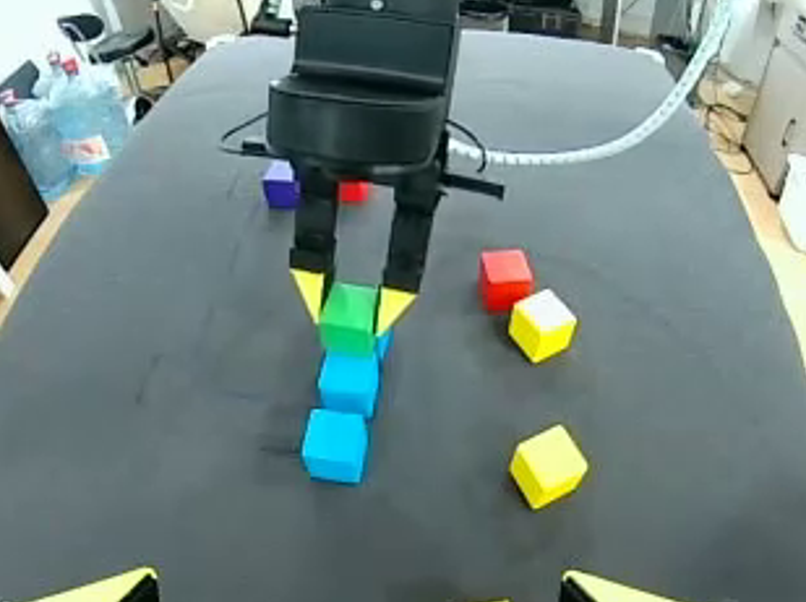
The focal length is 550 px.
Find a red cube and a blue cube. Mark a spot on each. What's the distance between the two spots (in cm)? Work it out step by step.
Red cube: at (507, 282), depth ~ 35.7 cm
Blue cube: at (335, 444), depth ~ 30.4 cm
Offset across the image ~ 15.2 cm
Depth offset = 35.7 - 30.4 = 5.3 cm
Total distance = sqrt(offset across the image**2 + depth offset**2) = sqrt(15.2**2 + 5.3**2) = 16.1 cm
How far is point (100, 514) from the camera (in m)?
0.32
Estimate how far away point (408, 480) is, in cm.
31.7
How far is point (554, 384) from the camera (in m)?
0.34
